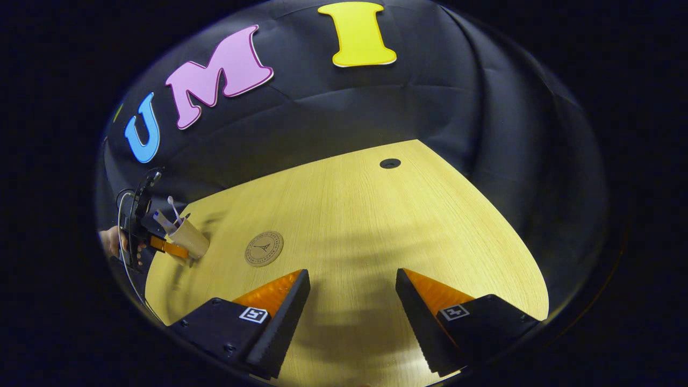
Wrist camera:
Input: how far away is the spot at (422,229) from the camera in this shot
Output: It's 235 millimeters away.
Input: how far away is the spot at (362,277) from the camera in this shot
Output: It's 200 millimeters away.
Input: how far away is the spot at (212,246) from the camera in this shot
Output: It's 328 millimeters away.
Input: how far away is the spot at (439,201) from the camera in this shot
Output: It's 267 millimeters away.
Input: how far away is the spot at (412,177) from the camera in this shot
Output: It's 348 millimeters away.
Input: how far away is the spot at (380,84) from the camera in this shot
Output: It's 353 millimeters away.
